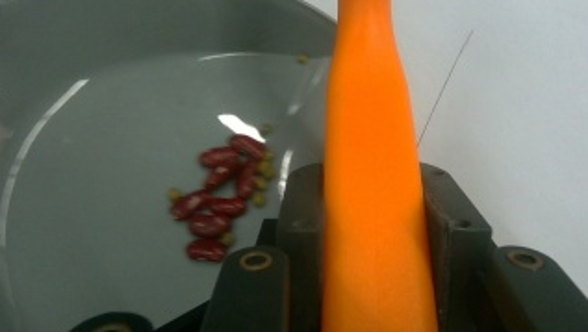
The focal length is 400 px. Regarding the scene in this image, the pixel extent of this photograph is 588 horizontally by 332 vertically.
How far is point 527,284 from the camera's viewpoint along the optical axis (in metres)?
0.06

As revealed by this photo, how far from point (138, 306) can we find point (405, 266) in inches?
4.19

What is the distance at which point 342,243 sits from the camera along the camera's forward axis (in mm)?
81

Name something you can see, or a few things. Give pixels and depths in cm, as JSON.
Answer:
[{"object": "pan", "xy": [76, 193], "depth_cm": 16.5}, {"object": "beans", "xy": [219, 197], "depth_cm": 16.2}, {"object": "orange handle", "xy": [373, 119], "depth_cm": 9.6}]

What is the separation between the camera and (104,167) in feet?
0.56

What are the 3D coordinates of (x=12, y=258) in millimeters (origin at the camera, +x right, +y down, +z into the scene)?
(-102, 34, 155)

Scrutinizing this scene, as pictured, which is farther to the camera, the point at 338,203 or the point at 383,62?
the point at 383,62

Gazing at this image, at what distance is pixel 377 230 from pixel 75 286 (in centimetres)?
12.0

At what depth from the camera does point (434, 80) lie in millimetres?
185

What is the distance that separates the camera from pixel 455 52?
0.19 m

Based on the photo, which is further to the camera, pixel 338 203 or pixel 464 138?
pixel 464 138

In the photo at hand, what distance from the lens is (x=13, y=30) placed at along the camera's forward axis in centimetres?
16.1

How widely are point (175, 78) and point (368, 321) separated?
0.15 meters

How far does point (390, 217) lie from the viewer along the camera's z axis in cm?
8.2

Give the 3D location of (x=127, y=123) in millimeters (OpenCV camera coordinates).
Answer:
(-71, -18, 179)

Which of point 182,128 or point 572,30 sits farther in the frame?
point 572,30

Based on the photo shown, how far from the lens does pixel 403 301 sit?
73mm

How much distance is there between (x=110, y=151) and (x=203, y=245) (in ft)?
0.19
